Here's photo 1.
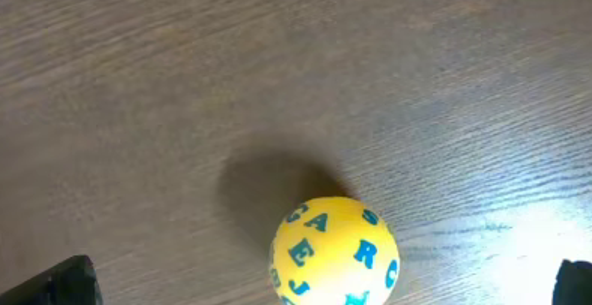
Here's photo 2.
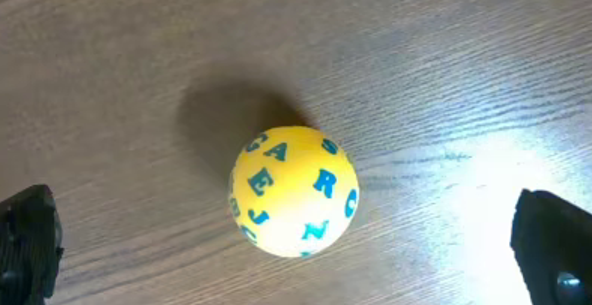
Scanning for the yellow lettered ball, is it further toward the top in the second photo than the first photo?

yes

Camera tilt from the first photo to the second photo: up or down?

down

